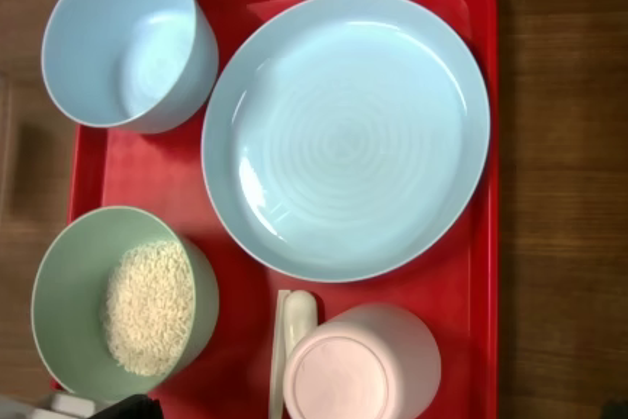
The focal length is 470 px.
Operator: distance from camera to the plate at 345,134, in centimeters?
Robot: 30.9 centimeters
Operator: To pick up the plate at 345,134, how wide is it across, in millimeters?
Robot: 186 millimeters
